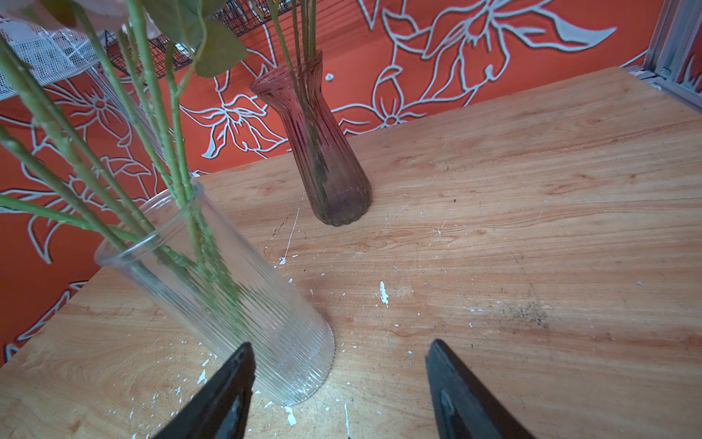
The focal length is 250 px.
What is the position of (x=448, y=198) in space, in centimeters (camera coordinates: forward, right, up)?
(35.4, 15.2, 1.9)

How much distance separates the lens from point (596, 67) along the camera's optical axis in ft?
1.481

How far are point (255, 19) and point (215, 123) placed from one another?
31.5 cm

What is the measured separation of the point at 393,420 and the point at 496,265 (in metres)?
0.172

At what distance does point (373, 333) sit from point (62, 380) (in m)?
0.494

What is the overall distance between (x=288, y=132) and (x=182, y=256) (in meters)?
0.228

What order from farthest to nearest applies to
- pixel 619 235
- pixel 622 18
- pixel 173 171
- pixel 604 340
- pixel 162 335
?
pixel 622 18 → pixel 162 335 → pixel 619 235 → pixel 604 340 → pixel 173 171

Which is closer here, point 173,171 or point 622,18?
point 173,171

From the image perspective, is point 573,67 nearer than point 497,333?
No

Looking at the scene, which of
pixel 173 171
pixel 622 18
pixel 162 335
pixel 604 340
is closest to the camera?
pixel 173 171

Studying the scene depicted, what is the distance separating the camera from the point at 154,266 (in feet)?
0.447

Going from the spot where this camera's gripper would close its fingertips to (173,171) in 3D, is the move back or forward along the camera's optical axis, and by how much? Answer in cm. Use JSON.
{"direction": "forward", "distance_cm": 4.2}

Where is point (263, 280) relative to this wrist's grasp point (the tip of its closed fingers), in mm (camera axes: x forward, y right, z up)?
(96, -60, 1)

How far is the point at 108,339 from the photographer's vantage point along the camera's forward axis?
408 mm

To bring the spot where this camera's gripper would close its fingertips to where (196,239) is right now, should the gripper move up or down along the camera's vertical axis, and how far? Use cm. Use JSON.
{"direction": "up", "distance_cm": 3.5}

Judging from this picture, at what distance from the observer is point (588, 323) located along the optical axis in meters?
0.200

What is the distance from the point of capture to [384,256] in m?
0.323

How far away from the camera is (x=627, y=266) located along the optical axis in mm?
218

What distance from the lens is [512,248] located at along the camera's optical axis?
0.877 feet

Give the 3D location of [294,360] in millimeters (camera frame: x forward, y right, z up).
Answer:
(213, -42, -120)

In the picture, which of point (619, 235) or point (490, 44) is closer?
point (619, 235)

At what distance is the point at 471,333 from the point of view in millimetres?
225

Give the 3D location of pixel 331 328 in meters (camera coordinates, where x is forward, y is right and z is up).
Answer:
(0.279, -0.012, -0.124)

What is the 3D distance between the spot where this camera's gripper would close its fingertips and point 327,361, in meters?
0.175

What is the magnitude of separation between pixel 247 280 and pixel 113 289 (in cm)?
54.5

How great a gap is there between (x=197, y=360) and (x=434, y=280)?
0.308m

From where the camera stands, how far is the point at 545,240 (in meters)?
0.260
